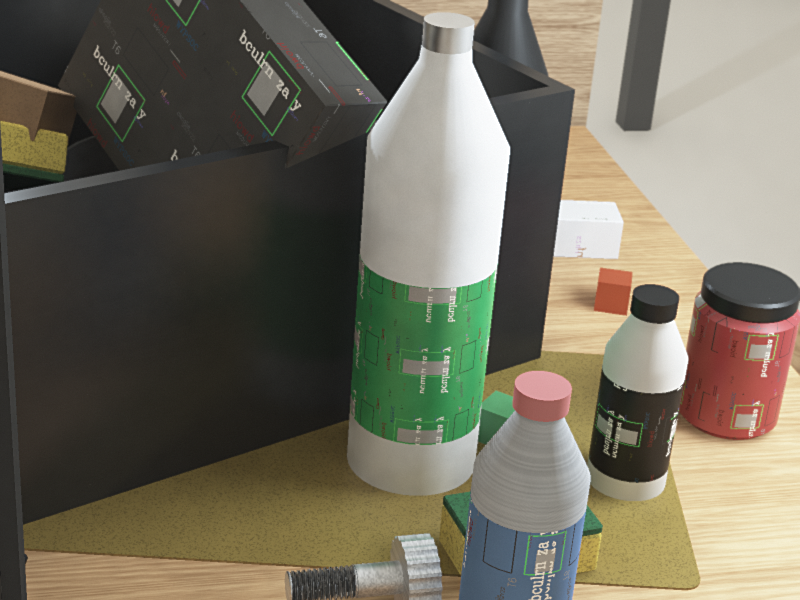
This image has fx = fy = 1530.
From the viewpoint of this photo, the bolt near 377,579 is 34.9 inches away.
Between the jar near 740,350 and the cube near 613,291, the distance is 8.0 inches.
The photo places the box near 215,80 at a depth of 39.0 inches.
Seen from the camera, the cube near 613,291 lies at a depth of 49.4 inches.
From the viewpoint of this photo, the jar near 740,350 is 41.9 inches away.
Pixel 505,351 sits 45.6 inches from the camera.
